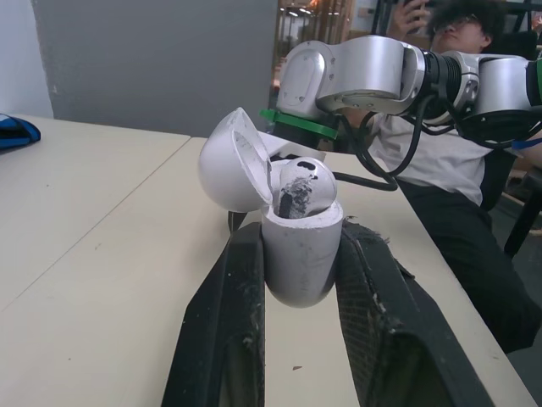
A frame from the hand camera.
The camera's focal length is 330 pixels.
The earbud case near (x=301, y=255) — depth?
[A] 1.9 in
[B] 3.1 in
B
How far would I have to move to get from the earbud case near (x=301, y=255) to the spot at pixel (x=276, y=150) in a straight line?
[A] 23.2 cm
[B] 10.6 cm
A
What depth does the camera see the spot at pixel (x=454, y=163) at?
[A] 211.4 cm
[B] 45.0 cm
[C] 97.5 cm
C
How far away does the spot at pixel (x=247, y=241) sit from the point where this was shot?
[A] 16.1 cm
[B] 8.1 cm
B
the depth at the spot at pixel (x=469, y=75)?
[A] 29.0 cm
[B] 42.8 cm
A
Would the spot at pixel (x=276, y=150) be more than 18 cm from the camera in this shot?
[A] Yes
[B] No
A
